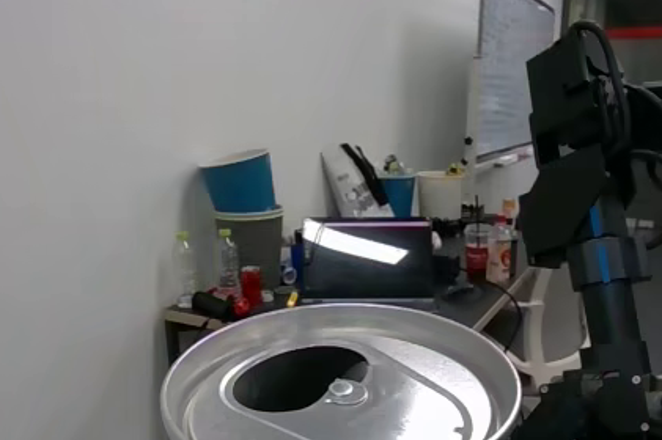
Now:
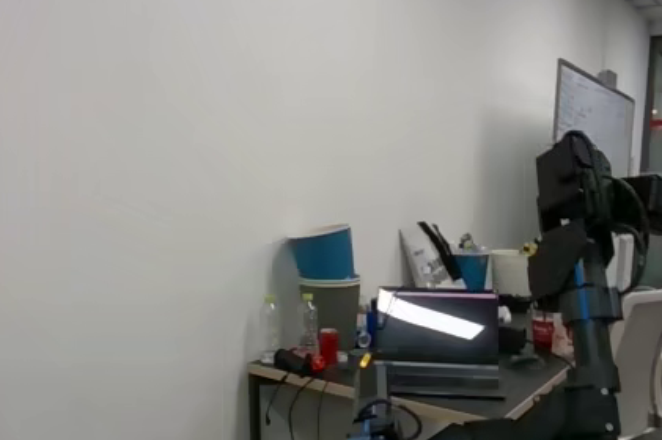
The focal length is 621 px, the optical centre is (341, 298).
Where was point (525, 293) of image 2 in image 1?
[454, 216]
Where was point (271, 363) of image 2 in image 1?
[188, 308]
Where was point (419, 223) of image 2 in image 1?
[341, 146]
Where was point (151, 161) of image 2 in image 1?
[25, 79]
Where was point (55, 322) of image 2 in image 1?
out of view
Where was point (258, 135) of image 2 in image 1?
[156, 47]
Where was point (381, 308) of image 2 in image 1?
[307, 240]
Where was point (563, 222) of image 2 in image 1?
[563, 150]
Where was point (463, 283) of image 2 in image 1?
[390, 209]
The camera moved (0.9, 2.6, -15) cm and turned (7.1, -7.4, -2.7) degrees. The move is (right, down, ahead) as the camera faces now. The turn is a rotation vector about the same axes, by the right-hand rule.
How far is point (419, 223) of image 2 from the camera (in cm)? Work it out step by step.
Match in image 1: (341, 146)
Lens distortion: small
With the camera's turn undone = (341, 146) rotated by (-7.1, 7.4, 2.7) degrees = (426, 227)
Parallax in x = 426 - 419 = 7 px, too small to triangulate
Depth by eye ≈ 259.2 cm
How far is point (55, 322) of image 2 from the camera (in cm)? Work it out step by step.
Match in image 1: out of view, so can't triangulate
Depth by eye ≈ 133.9 cm
